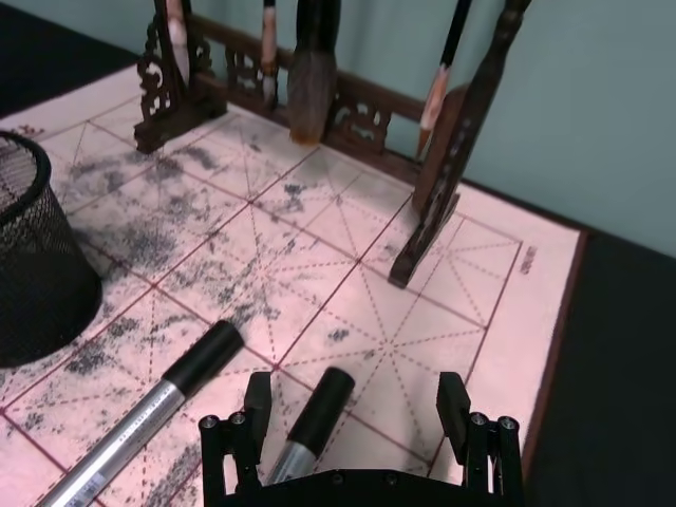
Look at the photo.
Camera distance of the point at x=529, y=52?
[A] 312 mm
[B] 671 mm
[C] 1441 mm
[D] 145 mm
[A] 312 mm

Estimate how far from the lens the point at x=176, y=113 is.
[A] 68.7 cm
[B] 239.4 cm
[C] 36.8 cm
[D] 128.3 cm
[C] 36.8 cm

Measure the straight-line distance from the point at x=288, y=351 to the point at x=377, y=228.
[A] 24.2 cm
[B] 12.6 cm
[B] 12.6 cm

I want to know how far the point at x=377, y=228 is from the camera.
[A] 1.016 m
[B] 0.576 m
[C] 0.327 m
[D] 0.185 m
[C] 0.327 m

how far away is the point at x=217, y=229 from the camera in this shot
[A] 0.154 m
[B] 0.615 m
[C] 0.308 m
[C] 0.308 m

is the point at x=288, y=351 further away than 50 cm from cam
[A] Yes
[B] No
[B] No

